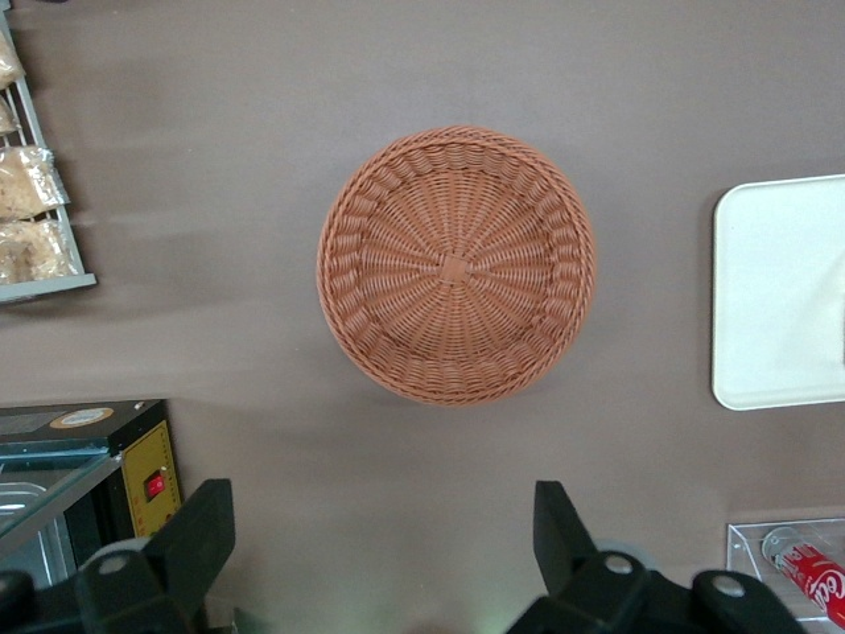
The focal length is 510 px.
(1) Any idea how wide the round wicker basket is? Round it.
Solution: 11 inches.
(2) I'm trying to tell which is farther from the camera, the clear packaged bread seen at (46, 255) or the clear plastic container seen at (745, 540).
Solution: The clear plastic container.
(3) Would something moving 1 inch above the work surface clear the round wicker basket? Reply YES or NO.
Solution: NO.
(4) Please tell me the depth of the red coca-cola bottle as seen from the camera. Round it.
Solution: 23 inches.
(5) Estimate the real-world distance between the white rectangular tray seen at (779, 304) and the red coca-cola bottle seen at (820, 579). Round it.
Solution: 13 inches.
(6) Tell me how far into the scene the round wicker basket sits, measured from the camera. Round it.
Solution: 23 inches.
